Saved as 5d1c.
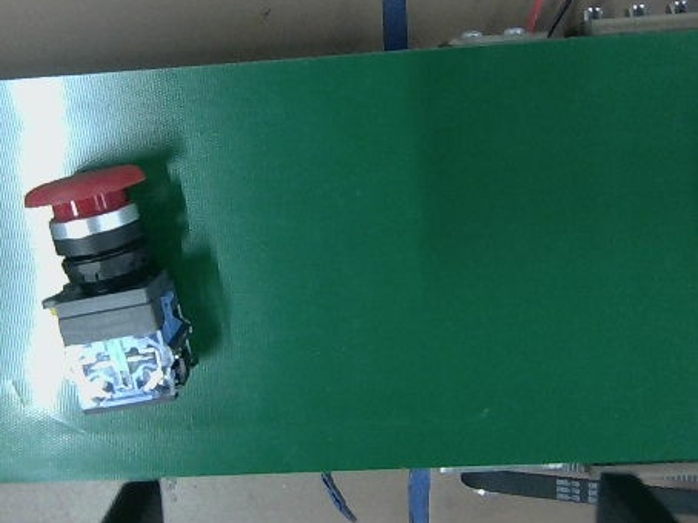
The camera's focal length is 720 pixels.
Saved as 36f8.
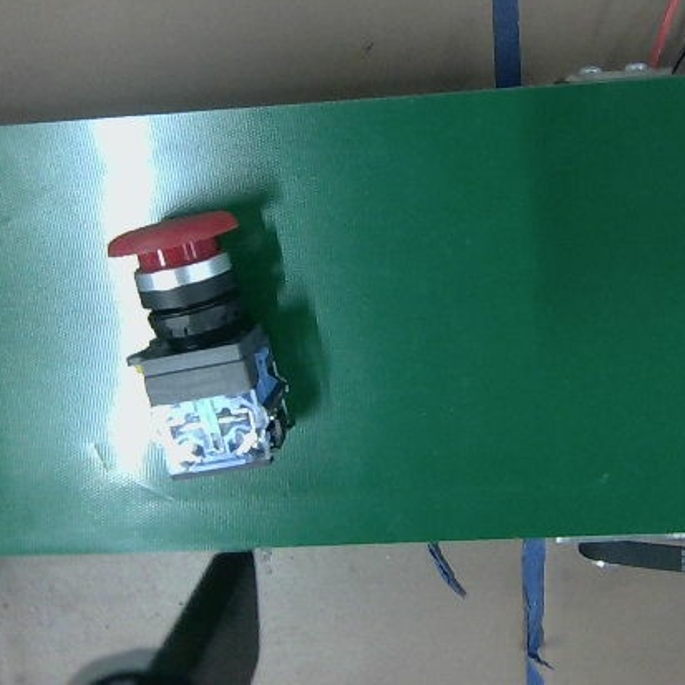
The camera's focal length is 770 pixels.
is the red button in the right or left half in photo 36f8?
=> Left.
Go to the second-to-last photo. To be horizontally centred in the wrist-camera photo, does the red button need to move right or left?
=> Right.
